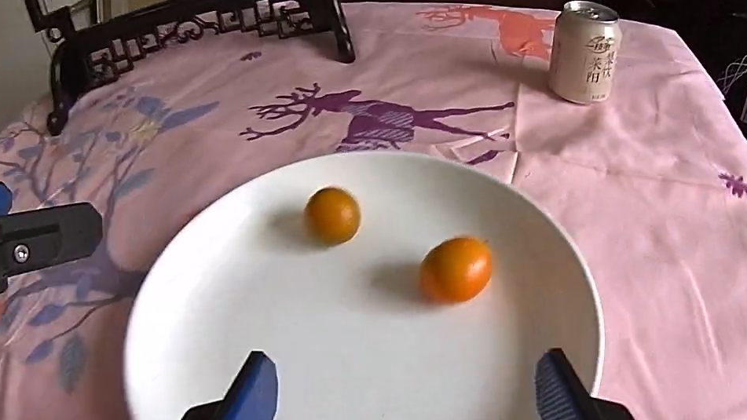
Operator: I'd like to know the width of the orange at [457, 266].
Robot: The span of the orange at [457, 266] from edge to edge is 40 mm.
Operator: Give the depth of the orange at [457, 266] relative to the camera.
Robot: The orange at [457, 266] lies at roughly 256 mm from the camera.
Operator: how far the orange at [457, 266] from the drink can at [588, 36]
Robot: The segment joining the orange at [457, 266] and the drink can at [588, 36] has a length of 268 mm.
